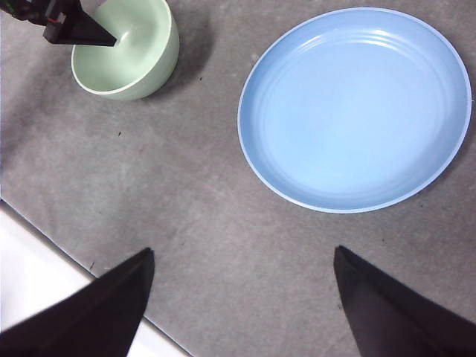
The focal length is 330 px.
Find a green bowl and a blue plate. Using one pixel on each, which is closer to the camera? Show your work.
Green bowl: pixel (128, 71), depth ≈ 42.9 cm
Blue plate: pixel (354, 111), depth ≈ 32.4 cm
Compare the depths: 32.4 < 42.9
Answer: blue plate
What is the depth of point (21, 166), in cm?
46.0
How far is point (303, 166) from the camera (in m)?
0.323
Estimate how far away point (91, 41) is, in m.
0.378
